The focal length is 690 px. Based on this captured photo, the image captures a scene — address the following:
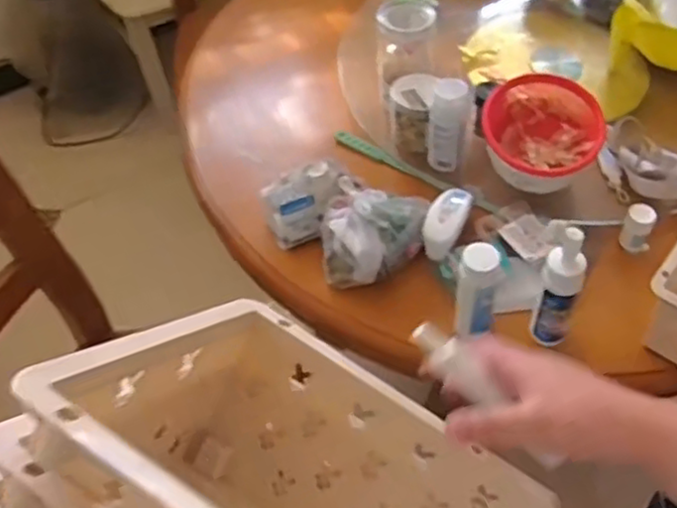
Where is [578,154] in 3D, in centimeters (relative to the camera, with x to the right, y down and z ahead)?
(34.5, -14.3, 94.4)

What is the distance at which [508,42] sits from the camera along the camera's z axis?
1261 mm

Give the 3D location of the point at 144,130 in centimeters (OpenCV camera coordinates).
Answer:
(-58.9, -39.3, 235.7)

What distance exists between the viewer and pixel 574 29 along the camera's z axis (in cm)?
130.9

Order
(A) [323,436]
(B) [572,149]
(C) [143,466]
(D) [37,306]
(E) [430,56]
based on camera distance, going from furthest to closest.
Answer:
(D) [37,306] > (E) [430,56] > (B) [572,149] > (A) [323,436] > (C) [143,466]

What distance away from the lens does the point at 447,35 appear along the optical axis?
4.604ft

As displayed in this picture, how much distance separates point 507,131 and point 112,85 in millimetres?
1726

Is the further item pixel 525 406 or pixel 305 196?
pixel 305 196

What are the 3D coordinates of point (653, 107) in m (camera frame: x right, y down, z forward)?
(0.577, -0.268, 1.182)

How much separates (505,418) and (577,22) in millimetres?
1121

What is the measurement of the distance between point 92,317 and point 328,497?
951mm

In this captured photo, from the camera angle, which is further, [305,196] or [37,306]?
[37,306]

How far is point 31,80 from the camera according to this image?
2497 millimetres

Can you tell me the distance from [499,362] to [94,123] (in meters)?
2.20

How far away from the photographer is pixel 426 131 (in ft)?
3.34

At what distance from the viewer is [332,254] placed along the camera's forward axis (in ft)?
3.07

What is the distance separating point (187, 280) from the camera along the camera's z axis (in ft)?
6.02

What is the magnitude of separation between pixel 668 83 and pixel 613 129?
0.758ft

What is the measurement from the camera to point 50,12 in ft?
7.20

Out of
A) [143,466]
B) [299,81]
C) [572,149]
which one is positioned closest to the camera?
[143,466]

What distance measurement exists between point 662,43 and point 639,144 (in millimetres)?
216

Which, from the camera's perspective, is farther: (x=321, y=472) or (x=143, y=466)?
(x=321, y=472)

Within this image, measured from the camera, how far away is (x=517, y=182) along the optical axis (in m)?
0.97
